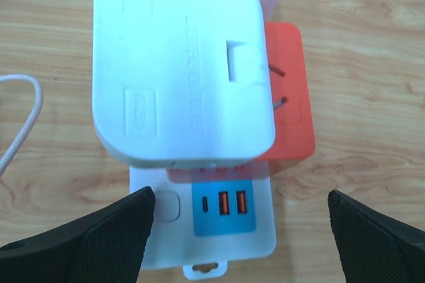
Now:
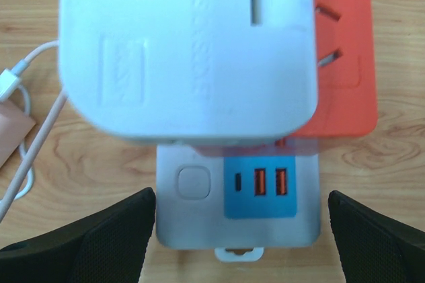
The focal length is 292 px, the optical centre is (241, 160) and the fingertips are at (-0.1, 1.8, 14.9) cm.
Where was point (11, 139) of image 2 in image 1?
out of view
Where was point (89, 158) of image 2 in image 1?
[37, 187]
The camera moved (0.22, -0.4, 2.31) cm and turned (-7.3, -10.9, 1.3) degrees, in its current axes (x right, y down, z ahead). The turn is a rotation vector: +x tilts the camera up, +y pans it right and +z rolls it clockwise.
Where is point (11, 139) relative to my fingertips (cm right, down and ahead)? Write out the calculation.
Same point in image 1: out of view, so can't triangulate
Depth by eye ≈ 15.4 cm
Right of the camera ≈ -12.4 cm
Down from the camera ≈ -1.1 cm
From the fingertips = (right, down, depth) − fingertips = (-12.4, -1.1, 15.4) − (-0.1, 1.8, 14.9) = (-12.3, -2.9, 0.5) cm
If I closed now, would that point be between the fingertips? no
